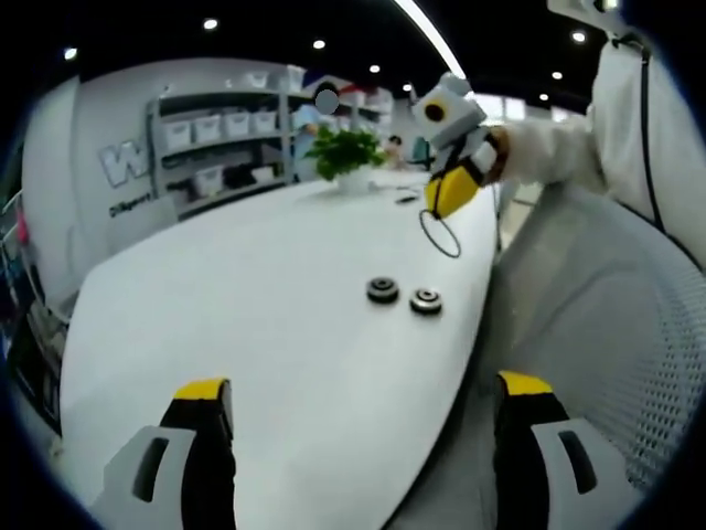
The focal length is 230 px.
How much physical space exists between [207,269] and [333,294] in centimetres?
28.7

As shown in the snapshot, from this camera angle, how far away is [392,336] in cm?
24.9

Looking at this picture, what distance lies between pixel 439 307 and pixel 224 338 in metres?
0.266

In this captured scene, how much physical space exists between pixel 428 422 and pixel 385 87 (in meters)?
5.477

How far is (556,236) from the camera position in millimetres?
230

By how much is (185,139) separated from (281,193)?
4.539 ft

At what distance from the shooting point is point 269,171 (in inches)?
98.10

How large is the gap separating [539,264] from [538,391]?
0.865 feet

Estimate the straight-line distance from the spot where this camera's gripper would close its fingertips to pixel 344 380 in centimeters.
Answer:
9.6

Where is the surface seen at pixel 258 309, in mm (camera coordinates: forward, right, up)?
(296, -135, -53)

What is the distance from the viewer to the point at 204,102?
60.28 inches

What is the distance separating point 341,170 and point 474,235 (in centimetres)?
61.5

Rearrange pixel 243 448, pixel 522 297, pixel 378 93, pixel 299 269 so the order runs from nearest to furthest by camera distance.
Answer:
pixel 243 448 < pixel 522 297 < pixel 299 269 < pixel 378 93

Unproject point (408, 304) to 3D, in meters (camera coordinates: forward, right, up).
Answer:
(0.297, 0.065, -0.043)

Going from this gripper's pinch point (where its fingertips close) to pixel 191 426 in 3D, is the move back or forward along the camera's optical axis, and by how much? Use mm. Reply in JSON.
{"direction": "back", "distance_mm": 62}

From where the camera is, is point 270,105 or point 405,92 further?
point 405,92

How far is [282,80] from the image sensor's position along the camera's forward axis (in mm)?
1897

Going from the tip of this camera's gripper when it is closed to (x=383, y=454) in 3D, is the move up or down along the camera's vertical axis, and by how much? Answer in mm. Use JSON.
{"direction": "down", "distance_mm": 78}

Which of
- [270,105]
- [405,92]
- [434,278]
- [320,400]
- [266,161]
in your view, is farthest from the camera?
[405,92]

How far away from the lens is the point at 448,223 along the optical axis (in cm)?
59.0

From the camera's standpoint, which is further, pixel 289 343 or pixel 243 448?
pixel 289 343

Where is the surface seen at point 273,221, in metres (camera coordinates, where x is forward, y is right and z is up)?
(0.678, -0.262, 0.151)

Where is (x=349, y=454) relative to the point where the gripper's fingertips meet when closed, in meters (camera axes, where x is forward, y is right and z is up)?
(0.020, -0.011, -0.078)

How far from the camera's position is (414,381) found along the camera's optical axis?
0.639 ft

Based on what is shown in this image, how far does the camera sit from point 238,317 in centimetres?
28.1

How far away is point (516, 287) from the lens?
0.960ft

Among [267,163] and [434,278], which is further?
[267,163]
